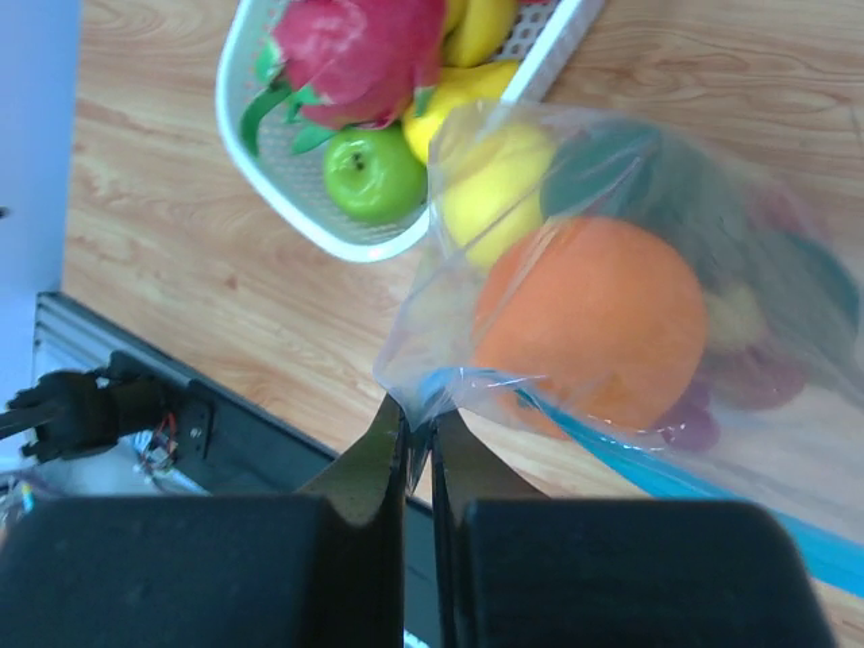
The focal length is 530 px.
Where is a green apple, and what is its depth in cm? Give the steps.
Position in the image: (373, 174)
Edge pixels: (372, 130), (377, 224)
Span in the image = √((377 − 372)² + (224 − 130)²) = 94 px
Actual span ≈ 6.6 cm
Distance = focal length × actual span / span in the image = 530 × 6.6 / 94 = 37.2 cm
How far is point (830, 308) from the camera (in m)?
0.292
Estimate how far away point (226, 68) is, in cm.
41.0
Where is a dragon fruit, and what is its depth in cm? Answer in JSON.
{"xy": [348, 61], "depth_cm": 28.9}
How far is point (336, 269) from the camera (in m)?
0.486
